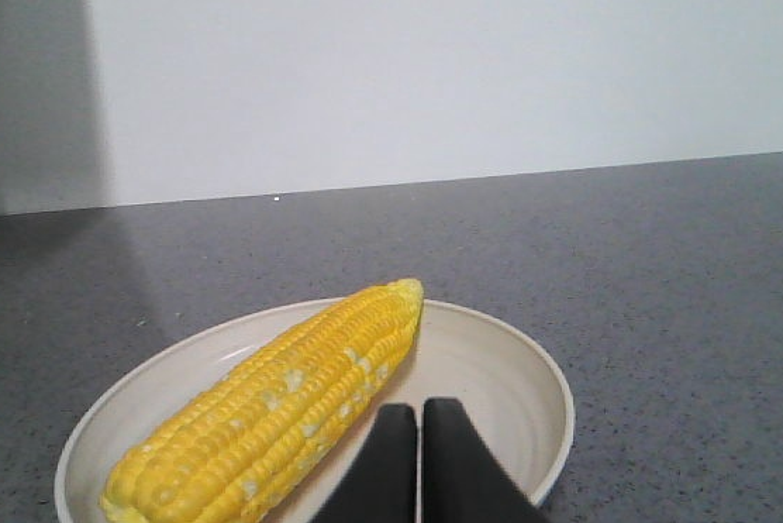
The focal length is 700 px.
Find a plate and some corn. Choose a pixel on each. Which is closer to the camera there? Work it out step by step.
Plate: at (475, 358), depth ≈ 32.1 cm
Corn: at (186, 495), depth ≈ 21.7 cm
Comparison: 21.7 < 32.1
Answer: corn
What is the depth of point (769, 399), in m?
0.306
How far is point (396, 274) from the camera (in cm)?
45.3
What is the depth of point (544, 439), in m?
0.261
